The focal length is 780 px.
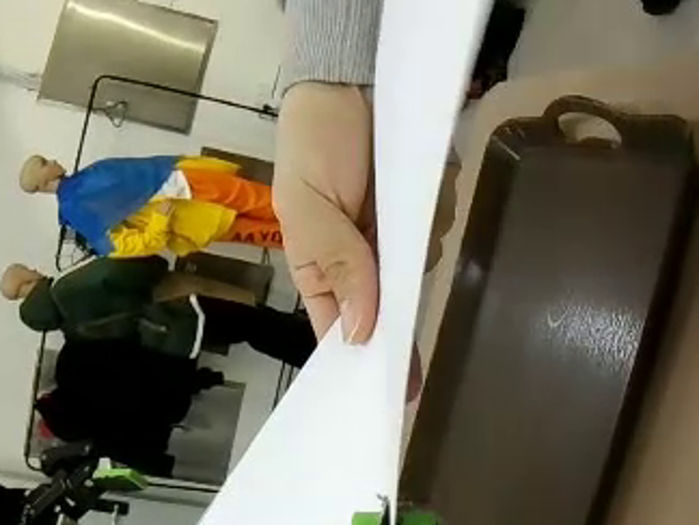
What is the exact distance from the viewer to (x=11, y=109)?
381.9cm

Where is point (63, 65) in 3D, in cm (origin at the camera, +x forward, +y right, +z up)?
(386.2, -151.2, 105.4)

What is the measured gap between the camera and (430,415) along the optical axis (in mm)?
721

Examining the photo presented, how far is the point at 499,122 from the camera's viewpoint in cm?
75.6

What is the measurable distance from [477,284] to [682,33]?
143.4cm

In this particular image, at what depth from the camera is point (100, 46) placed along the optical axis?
3902 mm

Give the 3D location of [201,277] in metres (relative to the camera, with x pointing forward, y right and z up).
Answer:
(3.658, -0.702, -0.066)

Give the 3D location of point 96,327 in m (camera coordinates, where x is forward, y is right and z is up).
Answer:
(3.304, -1.118, -0.271)

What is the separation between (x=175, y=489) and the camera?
13.979 feet

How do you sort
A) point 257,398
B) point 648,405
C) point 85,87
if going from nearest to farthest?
point 648,405, point 85,87, point 257,398

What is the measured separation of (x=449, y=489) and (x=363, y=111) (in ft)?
1.567

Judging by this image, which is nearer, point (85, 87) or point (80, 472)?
point (80, 472)

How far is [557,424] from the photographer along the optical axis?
0.539 metres

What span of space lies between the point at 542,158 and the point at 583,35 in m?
1.817

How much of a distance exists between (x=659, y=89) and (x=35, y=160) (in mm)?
3245

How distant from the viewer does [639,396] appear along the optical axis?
1.493 feet

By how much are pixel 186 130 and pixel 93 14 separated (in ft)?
2.699

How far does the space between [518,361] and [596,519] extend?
6.93 inches

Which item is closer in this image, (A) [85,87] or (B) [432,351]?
(B) [432,351]

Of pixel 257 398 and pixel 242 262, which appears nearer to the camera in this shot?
pixel 242 262

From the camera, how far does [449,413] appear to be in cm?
71.0

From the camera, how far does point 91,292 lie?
10.598ft

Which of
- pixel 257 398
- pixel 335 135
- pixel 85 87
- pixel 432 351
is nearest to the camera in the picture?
pixel 335 135
